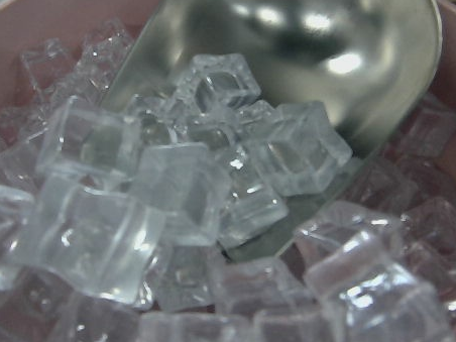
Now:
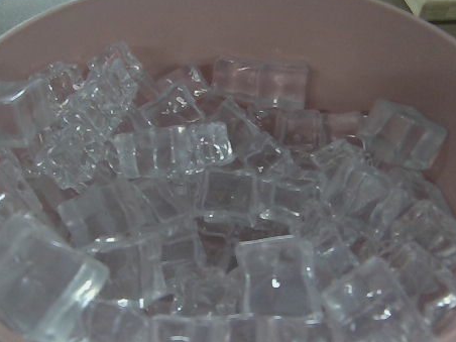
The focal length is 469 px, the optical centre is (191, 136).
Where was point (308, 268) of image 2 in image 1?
moved
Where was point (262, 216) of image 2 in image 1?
moved
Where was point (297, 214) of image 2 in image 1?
moved
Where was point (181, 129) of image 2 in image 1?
moved
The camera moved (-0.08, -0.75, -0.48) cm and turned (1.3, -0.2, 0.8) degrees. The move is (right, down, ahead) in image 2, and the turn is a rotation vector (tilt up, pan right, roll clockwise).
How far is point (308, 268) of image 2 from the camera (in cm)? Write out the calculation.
Same point in image 1: it moved, so can't triangulate
Depth by eye ≈ 16.3 cm
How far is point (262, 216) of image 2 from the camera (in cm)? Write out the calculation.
Same point in image 1: it moved, so can't triangulate
Depth by eye ≈ 20.0 cm
